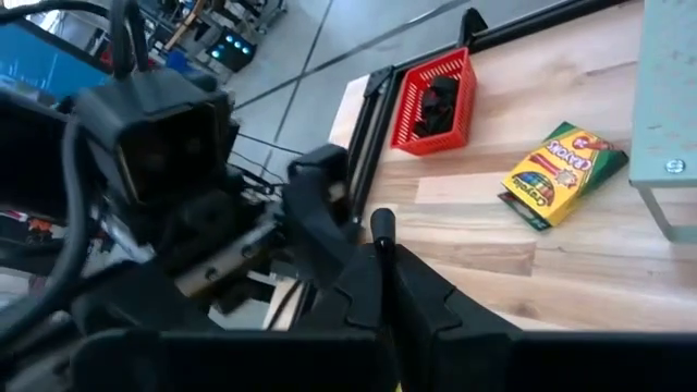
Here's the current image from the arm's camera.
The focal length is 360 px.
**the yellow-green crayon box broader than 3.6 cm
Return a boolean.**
true

